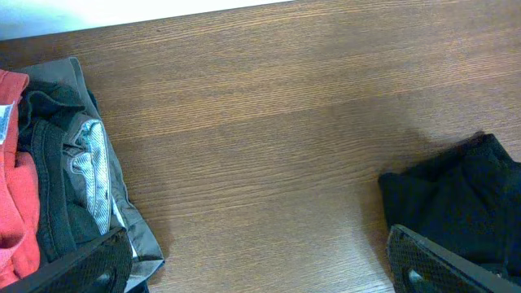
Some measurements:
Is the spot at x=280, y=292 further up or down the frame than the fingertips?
down
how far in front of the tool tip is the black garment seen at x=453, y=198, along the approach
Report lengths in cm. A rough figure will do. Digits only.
18
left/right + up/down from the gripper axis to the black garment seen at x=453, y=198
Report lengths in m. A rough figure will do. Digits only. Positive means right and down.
[0.23, 0.12]
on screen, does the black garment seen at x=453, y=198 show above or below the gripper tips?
above
